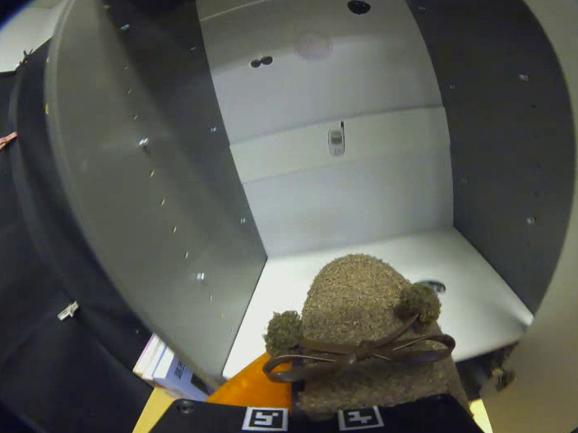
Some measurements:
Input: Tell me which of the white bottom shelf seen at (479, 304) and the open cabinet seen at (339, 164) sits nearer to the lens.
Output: The white bottom shelf
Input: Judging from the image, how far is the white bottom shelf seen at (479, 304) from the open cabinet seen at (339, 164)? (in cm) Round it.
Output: 29 cm
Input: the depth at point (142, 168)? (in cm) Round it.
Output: 21 cm
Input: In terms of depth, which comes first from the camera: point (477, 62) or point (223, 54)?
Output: Point (477, 62)
